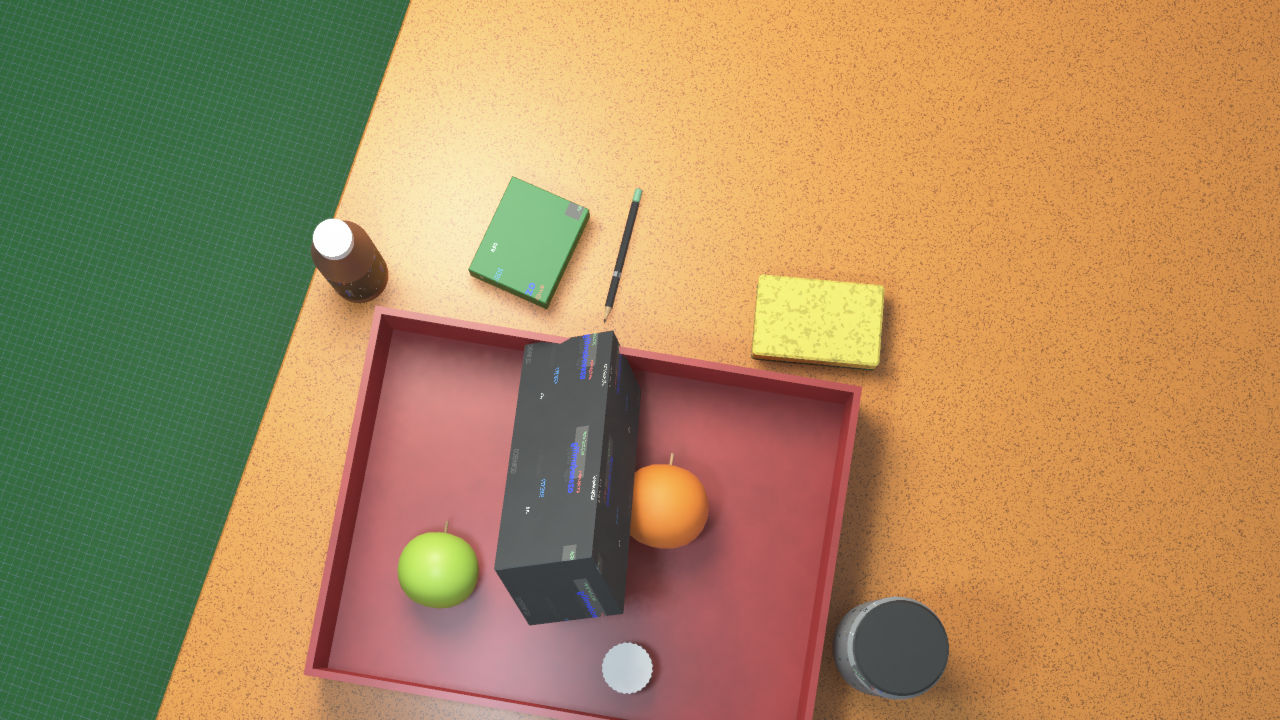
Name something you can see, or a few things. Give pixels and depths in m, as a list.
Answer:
- box (570,481): 1.368 m

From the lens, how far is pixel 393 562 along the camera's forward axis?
4.965 feet

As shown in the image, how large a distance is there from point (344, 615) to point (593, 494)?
0.28 metres

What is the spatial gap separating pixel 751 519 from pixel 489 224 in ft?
1.09

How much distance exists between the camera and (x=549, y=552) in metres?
1.33

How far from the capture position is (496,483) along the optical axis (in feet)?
5.00

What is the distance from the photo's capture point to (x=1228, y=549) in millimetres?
1518

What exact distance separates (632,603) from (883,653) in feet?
0.77

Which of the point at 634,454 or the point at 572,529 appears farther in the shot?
the point at 634,454

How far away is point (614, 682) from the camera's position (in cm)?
146.9

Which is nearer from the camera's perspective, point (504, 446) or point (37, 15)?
point (504, 446)

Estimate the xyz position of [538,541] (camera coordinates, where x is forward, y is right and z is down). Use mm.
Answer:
(1338, -75, 134)

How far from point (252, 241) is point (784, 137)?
3.312 ft

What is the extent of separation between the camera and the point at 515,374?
1.54 metres

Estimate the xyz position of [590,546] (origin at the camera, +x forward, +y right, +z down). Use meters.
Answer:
(1.320, -0.036, 0.136)

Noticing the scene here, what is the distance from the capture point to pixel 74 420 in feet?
7.63

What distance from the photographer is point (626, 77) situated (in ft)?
5.20

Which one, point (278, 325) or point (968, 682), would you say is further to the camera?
point (278, 325)
